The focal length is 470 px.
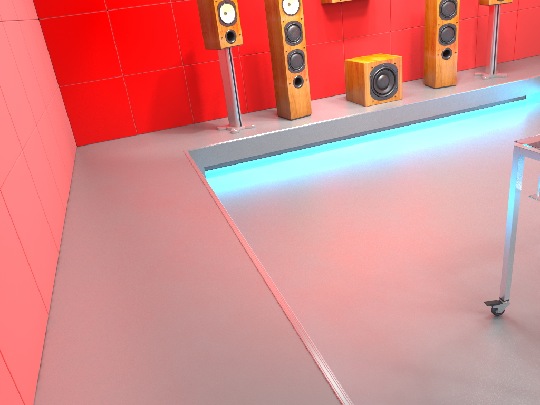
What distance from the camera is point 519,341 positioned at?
1646 millimetres

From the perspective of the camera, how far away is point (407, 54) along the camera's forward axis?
4.59 meters

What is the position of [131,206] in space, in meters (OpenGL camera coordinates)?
(-0.76, -0.02, -2.56)

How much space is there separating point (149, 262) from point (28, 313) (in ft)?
1.87

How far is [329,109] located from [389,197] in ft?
4.65

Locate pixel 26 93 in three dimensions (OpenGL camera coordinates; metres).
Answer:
(-1.21, 0.54, -2.32)

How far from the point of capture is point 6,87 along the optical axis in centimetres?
194

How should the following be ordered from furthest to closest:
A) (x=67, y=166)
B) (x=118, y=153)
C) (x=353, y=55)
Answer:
(x=353, y=55), (x=118, y=153), (x=67, y=166)

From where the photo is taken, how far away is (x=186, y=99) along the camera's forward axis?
4055mm

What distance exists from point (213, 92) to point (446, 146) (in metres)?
1.99

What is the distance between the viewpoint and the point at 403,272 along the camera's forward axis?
212 centimetres

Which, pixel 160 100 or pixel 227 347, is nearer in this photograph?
pixel 227 347

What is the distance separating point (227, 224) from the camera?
221 cm

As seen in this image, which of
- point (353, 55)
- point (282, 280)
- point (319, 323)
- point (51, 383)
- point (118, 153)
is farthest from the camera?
point (353, 55)

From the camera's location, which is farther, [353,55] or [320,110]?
[353,55]

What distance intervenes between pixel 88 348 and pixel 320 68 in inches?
137

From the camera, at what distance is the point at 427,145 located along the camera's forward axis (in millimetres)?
3635

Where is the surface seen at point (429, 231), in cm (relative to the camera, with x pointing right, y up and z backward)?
(83, -15, -242)

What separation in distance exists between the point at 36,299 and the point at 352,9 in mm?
3708

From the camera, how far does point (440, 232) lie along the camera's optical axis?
2398mm

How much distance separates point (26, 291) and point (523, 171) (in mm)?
2842

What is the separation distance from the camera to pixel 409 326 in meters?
1.79

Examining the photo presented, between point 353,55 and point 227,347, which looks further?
point 353,55
